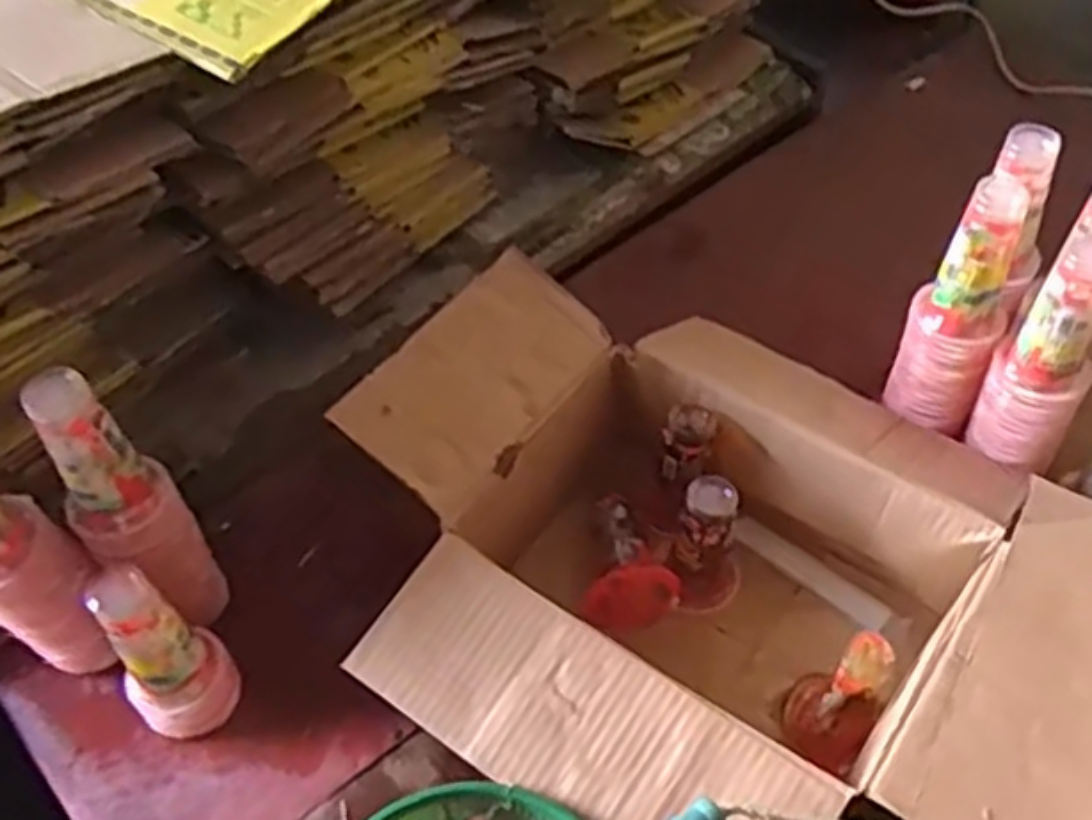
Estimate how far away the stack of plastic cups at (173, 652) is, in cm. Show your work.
Edges: (101, 572), (218, 728)
True size ~ 14.3 cm
Size in pixels = sqrt((218 - 101)**2 + (728 - 572)**2) = 195 px
Focal length ~ 1050 px
Depth = focal length * true size / size in pixels = 1050 * 14.3 / 195 = 77.0 cm
